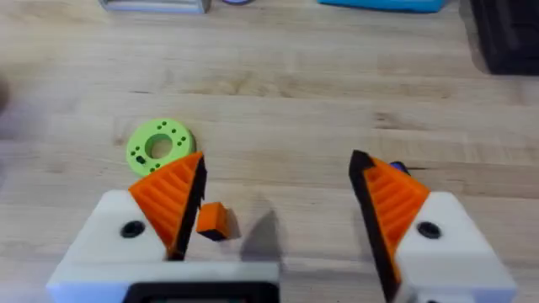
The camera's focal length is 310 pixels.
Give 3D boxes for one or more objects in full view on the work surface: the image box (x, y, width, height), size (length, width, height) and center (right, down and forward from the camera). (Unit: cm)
- orange cube: [196, 202, 33, 40]; [3.8, 2.8, 6.3]; [-6.4, 8.4, 36.3] cm
- green plastic ring: [125, 119, 70, 57]; [8.8, 7.0, 2.2]; [-15.1, -0.9, 42.6] cm

